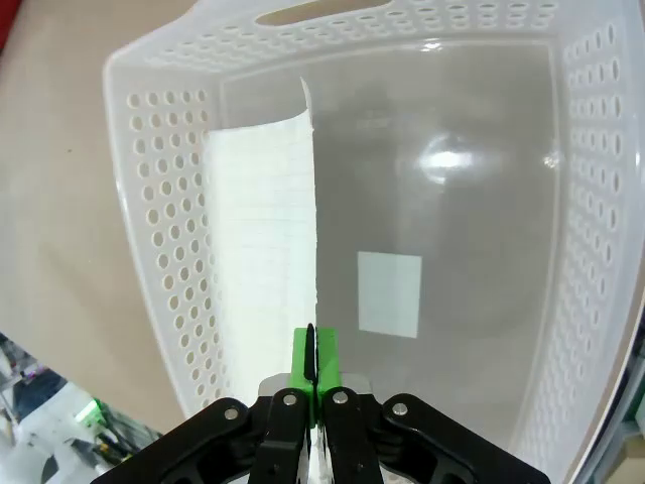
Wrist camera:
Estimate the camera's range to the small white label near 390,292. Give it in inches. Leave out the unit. 8
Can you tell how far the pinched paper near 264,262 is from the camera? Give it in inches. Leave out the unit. 8
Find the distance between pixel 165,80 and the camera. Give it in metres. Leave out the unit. 0.16
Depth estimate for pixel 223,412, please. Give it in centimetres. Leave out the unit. 9
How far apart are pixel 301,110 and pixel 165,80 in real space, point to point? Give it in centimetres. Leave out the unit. 7
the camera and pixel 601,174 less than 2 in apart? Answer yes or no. No.
